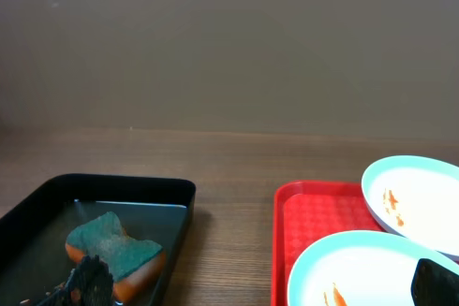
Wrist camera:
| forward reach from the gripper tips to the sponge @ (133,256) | 14.2 centimetres |
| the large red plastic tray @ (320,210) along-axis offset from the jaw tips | 26.5 centimetres |
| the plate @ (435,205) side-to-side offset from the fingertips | Right: 23.4 centimetres |
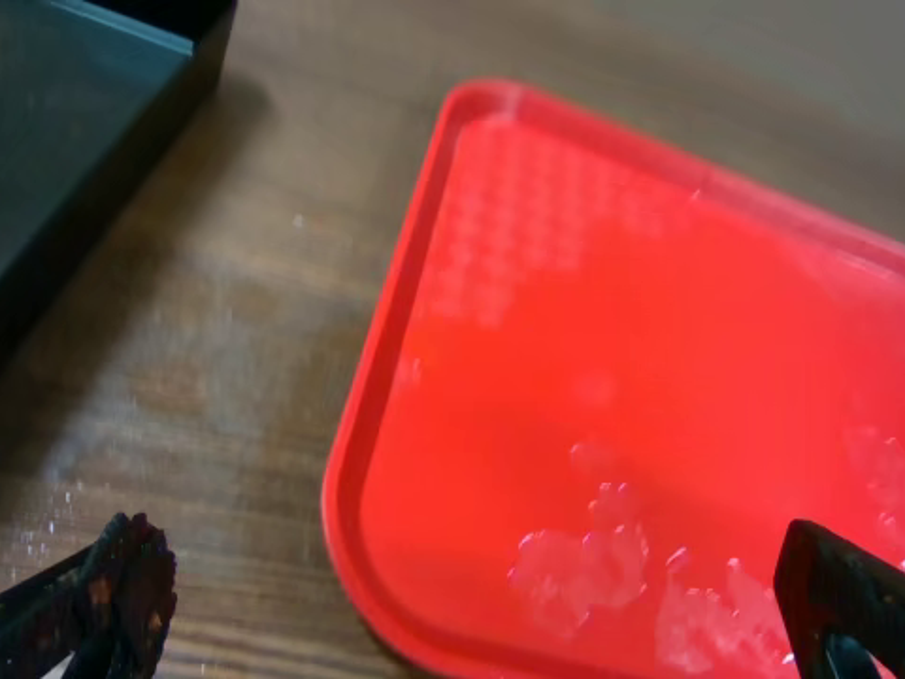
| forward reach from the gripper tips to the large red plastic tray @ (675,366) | 17.0 centimetres |
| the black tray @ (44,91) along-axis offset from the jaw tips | 18.9 centimetres |
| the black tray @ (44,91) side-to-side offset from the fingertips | Left: 17.1 centimetres |
